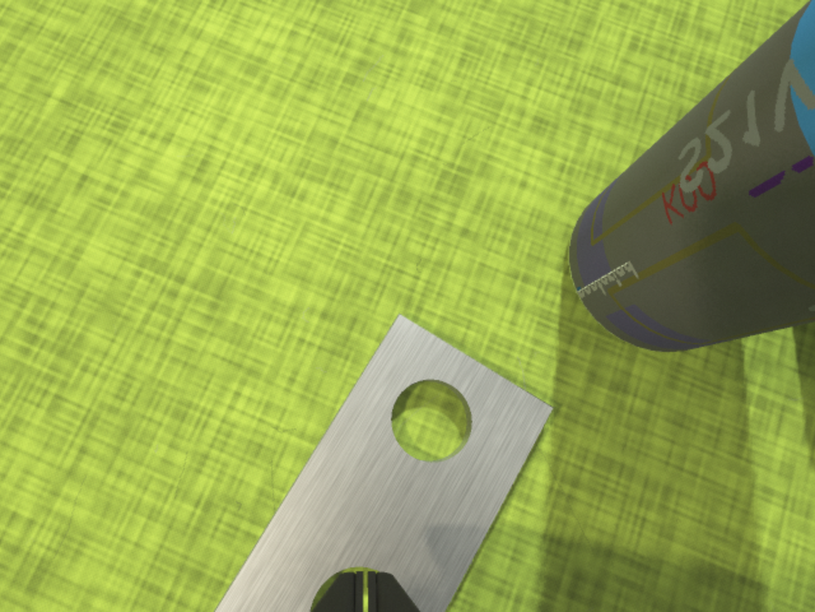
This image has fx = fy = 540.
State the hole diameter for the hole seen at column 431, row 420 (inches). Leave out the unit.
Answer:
1.1
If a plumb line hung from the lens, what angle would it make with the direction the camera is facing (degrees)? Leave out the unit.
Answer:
14
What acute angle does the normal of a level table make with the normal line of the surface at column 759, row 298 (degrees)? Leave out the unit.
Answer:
90
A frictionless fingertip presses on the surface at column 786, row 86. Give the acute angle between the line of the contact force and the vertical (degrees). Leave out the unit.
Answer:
90
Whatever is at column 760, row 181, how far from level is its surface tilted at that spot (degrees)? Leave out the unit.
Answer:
90
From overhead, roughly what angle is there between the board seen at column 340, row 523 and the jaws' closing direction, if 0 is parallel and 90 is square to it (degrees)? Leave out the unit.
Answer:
58
